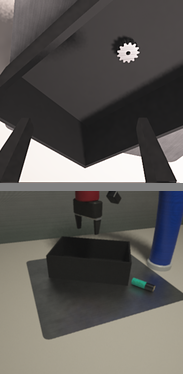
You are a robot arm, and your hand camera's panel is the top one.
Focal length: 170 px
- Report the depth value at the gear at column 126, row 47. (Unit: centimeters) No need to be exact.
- about 21cm
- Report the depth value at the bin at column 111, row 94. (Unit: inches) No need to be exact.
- about 11in
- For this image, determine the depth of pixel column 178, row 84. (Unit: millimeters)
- about 245mm
